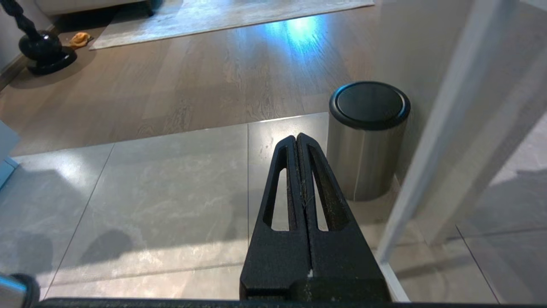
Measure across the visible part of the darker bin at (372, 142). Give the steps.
Actual size ≈ 20.2 cm
Opposite edges: (328, 131), (400, 150)
Size in pixels = √((400 - 328)² + (150 - 131)²) = 74 px
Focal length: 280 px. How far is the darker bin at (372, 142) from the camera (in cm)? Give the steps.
Depth = focal length · actual size / size in pixels = 280 · 20.2 / 74 = 76.4 cm
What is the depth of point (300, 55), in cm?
150.8
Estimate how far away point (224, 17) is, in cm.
194.7
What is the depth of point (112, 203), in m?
0.993
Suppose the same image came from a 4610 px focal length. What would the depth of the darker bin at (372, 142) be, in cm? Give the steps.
Depth = focal length · actual size / size in pixels = 4610 · 20.2 / 74 = 1258.4 cm
